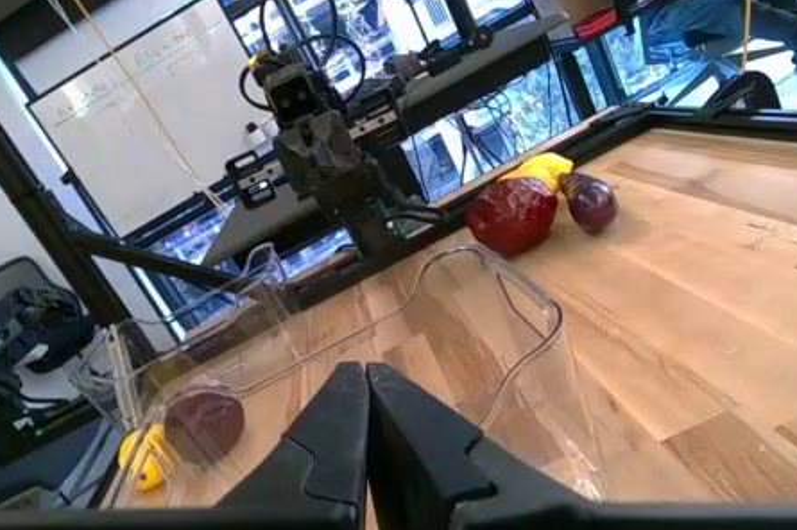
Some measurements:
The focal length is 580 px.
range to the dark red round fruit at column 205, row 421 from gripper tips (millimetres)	440
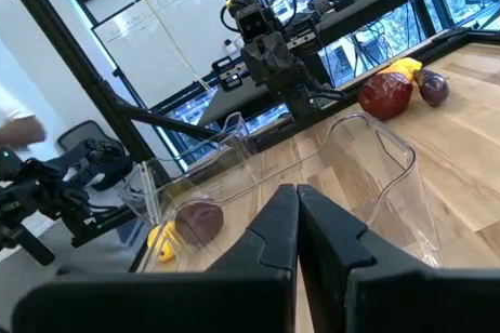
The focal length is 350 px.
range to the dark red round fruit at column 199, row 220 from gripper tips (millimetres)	439
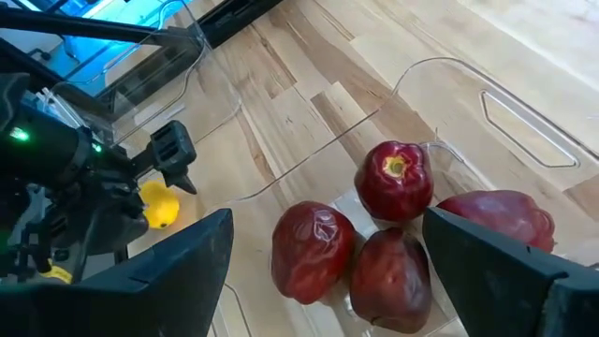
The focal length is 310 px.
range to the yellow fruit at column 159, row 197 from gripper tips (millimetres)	333
